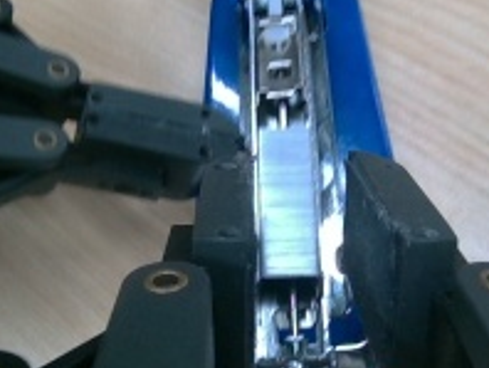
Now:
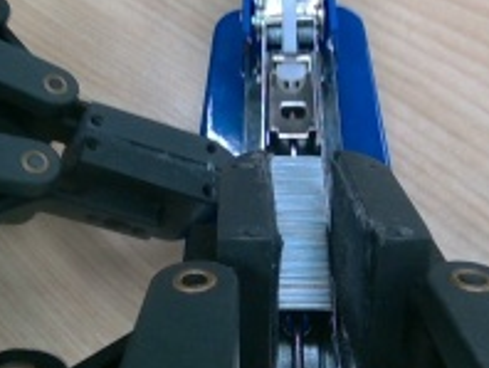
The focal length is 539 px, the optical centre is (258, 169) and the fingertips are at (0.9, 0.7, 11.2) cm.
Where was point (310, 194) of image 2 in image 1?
[299, 164]
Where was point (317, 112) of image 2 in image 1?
[303, 68]
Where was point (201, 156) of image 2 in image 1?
[196, 121]
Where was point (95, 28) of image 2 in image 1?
[102, 12]
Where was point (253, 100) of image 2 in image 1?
[245, 64]
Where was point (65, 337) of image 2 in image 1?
[99, 295]
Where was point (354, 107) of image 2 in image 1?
[345, 62]
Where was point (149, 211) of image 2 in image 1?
[153, 174]
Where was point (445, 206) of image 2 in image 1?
[441, 148]
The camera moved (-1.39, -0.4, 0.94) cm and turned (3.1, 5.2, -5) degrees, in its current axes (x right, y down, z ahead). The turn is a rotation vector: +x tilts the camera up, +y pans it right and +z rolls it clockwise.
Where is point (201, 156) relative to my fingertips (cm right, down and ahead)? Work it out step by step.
Match in image 1: (196, 121)
Lens distortion: small
With the camera's turn undone = (196, 121) rotated by (-3.1, -5.2, 5) degrees = (149, 142)
Disparity in x = 149 − 201 = -52 px
Pixels from centre = 149 − 258 = -109 px
Depth = (focal length × move right − pixels from centre × move ahead) ÷ disparity = (539 × (-1.39) − (-109) × 0.94) ÷ (-52) = (-749.21 − (-102.46)) ÷ (-52) = -646.75 ÷ (-52) = 12.4 cm
Right of the camera = (x − centre x) × depth ÷ focal length = (201 − 258) × 12.4 ÷ 539 = -1.3 cm
Down from the camera = (y − centre y) × depth ÷ focal length = (156 − 169) × 12.4 ÷ 539 = -0.3 cm
From the fingertips = (right, down, depth) − fingertips = (-1.3, -0.3, 12.4) − (0.9, 0.7, 11.2) = (-2.2, -1.0, 1.2) cm
Between the fingers? maybe
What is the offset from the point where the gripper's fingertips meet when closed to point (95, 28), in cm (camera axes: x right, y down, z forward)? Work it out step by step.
Match in image 1: (102, 12)
Lens distortion: small
With the camera's turn undone = (102, 12) rotated by (-3.1, -5.2, 5) degrees = (64, 24)
Disparity in x = 64 − 95 = -31 px
Pixels from centre = 64 − 258 = -194 px
Depth = (focal length × move right − pixels from centre × move ahead) ÷ disparity = (539 × (-1.39) − (-194) × 0.94) ÷ (-31) = (-749.21 − (-182.36)) ÷ (-31) = -566.85 ÷ (-31) = 18.3 cm
Right of the camera = (x − centre x) × depth ÷ focal length = (95 − 258) × 18.3 ÷ 539 = -5.5 cm
Down from the camera = (y − centre y) × depth ÷ focal length = (28 − 169) × 18.3 ÷ 539 = -4.8 cm
From the fingertips = (right, down, depth) − fingertips = (-5.5, -4.8, 18.3) − (0.9, 0.7, 11.2) = (-6.4, -5.5, 7.1) cm
Between the fingers? no
